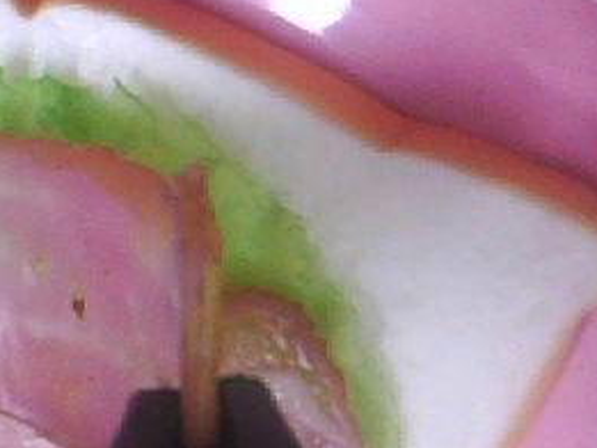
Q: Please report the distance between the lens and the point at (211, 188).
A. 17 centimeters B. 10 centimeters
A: A.
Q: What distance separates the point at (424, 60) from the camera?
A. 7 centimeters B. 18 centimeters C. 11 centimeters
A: B.
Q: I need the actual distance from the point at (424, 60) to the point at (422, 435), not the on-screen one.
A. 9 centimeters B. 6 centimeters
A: B.
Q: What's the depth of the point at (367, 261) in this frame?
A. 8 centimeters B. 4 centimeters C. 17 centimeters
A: C.
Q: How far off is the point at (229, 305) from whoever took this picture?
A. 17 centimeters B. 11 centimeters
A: A.
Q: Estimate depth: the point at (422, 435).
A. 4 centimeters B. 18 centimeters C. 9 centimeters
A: B.
